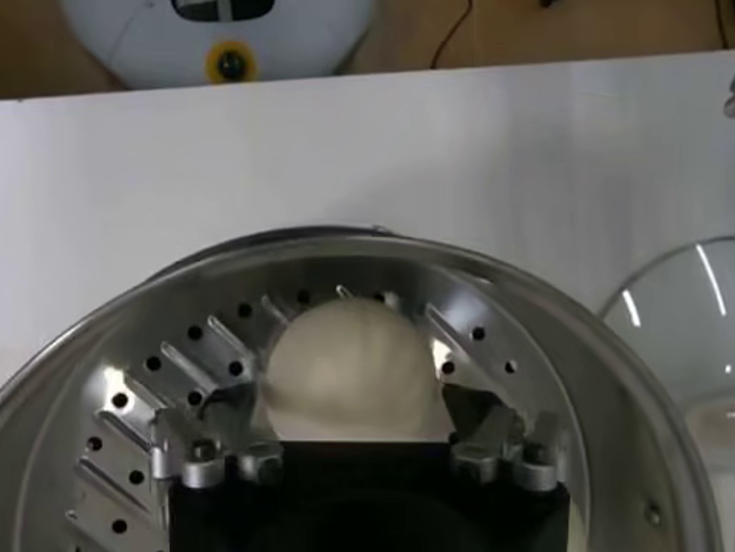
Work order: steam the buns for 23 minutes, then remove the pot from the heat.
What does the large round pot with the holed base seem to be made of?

It seems to be made of shiny metal, such as stainless steel.

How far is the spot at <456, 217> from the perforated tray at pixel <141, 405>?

270mm.

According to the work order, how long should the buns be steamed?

23 minutes

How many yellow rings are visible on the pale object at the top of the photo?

One yellow ring

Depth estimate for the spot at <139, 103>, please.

342mm.

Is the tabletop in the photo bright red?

No, the tabletop is white.

